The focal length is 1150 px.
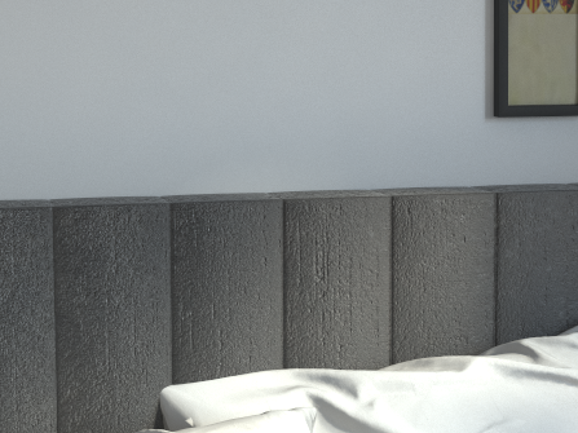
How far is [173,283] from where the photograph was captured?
1.67 metres

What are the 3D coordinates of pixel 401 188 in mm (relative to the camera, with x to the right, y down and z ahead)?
(178, -46, 1847)

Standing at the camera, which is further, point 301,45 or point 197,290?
point 301,45

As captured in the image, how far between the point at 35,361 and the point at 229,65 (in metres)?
0.55

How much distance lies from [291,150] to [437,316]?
35 centimetres

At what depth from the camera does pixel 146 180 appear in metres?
1.80

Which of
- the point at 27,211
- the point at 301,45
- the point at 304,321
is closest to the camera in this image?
the point at 27,211

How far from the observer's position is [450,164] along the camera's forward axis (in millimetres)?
1934

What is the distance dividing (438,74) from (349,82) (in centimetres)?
15

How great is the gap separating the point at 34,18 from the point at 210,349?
1.87 ft

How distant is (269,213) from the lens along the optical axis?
1690 mm

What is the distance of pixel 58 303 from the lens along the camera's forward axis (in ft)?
5.33

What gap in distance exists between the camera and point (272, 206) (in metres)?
1.69

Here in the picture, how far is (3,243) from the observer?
1590 millimetres

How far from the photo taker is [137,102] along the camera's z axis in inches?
70.1

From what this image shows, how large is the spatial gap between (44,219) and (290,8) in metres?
0.53

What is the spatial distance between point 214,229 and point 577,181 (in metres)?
0.69

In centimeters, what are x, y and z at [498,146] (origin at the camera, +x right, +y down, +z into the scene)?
(35, -12, 195)

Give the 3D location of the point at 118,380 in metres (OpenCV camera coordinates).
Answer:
(-0.25, 0.24, 1.66)

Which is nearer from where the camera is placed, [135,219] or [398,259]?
[135,219]

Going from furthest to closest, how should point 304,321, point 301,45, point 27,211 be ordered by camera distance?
point 301,45, point 304,321, point 27,211

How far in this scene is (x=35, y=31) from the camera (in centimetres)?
173

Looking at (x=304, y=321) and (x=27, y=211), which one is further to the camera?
(x=304, y=321)
